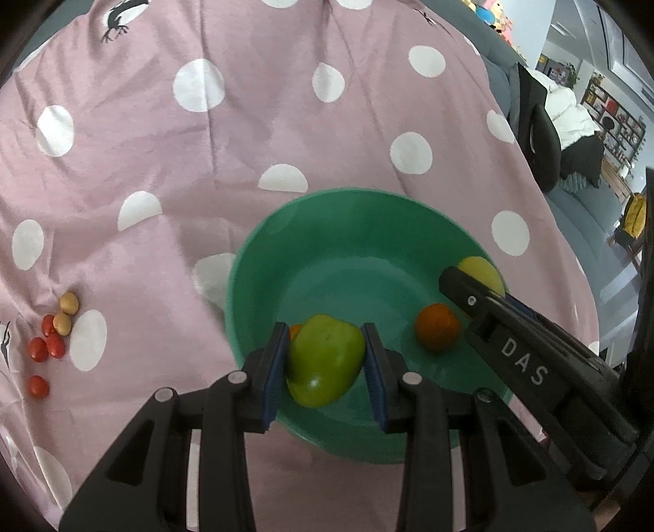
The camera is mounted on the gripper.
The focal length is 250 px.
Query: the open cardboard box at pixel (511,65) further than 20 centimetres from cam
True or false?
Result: not in this picture
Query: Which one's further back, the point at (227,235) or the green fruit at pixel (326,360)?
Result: point at (227,235)
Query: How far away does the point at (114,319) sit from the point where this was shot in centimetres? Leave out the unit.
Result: 18.4
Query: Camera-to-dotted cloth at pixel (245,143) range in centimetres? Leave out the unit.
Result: 29.7
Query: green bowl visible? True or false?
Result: true
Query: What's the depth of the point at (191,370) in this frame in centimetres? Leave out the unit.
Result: 17.0
